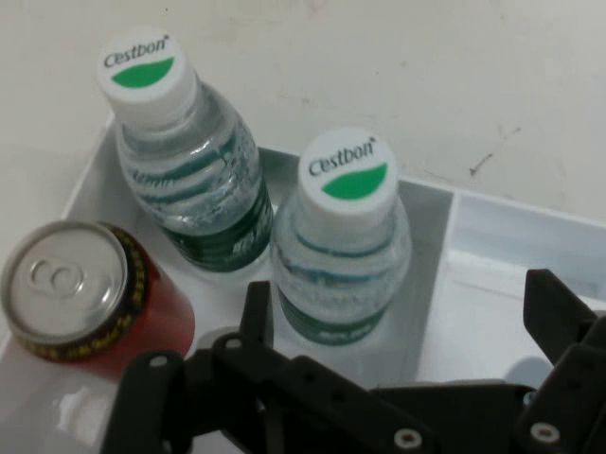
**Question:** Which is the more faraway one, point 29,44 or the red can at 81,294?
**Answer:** I'd go with point 29,44.

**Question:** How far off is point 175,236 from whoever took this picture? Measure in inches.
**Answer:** It's 10.8 inches away.

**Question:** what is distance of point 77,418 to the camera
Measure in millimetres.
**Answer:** 318 millimetres, roughly.

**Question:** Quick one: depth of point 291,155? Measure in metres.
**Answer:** It's about 0.296 metres away.

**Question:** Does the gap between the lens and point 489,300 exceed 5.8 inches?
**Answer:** Yes

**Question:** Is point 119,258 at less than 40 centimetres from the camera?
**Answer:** Yes

